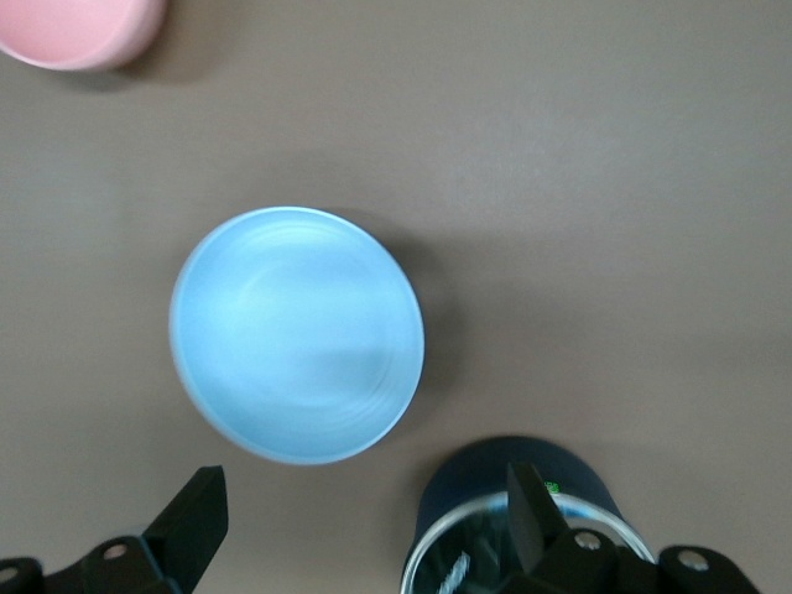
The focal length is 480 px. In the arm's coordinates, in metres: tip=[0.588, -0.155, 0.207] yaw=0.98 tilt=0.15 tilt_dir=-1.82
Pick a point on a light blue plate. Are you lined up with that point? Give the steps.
Light blue plate: pixel (298, 328)
Spot straight below the gripper: (418, 336)
Error right in the picture: about -0.098 m
Error up in the picture: about 0.001 m
Picture right, in the arm's axes = (cos(yaw), sin(yaw)) = (cos(0.98), sin(0.98)) = (0.557, 0.830)
Picture up, in the arm's axes = (-sin(yaw), cos(yaw)) = (-0.830, 0.557)
Move = error right * picture right + error up * picture up = -0.098 * (0.557, 0.830) + 0.001 * (-0.830, 0.557) = (-0.055, -0.081) m
Goal = tip + move = (0.588, -0.155) + (-0.055, -0.081) = (0.533, -0.236) m
Length of the move = sqrt((-0.055)^2 + (-0.081)^2) = 0.098 m
Lined up (within 0.02 m)? 0.098 >= 0.02, so no
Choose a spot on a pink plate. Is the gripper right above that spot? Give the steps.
Pink plate: pixel (51, 34)
Spot straight below the gripper: (418, 336)
Error right in the picture: about -0.272 m
Error up in the picture: about 0.224 m
Picture right, in the arm's axes = (cos(yaw), sin(yaw)) = (cos(0.98), sin(0.98)) = (0.557, 0.830)
Picture up, in the arm's axes = (-sin(yaw), cos(yaw)) = (-0.830, 0.557)
Move = error right * picture right + error up * picture up = -0.272 * (0.557, 0.830) + 0.224 * (-0.830, 0.557) = (-0.337, -0.101) m
Goal = tip + move = (0.588, -0.155) + (-0.337, -0.101) = (0.251, -0.256) m
Length of the move = sqrt((-0.337)^2 + (-0.101)^2) = 0.352 m
Lined up (within 0.02 m)? 0.352 >= 0.02, so no
